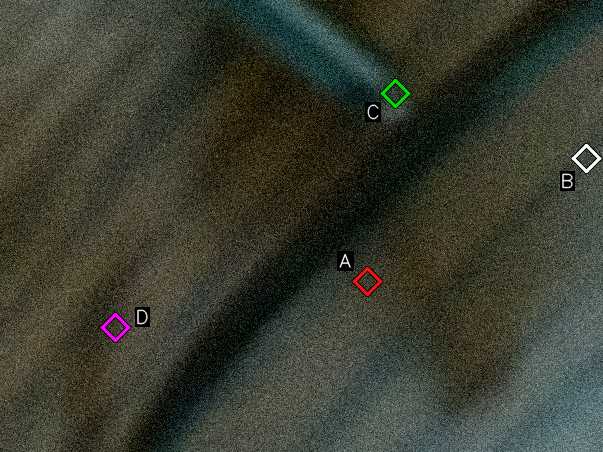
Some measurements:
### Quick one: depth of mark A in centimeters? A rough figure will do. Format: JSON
{"estimate_cm": 11}

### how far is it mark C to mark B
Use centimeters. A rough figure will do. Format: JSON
{"estimate_cm": 2}

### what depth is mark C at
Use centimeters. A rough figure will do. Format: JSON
{"estimate_cm": 11}

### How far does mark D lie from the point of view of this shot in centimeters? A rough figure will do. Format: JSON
{"estimate_cm": 12}

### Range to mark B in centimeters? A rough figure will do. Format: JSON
{"estimate_cm": 11}

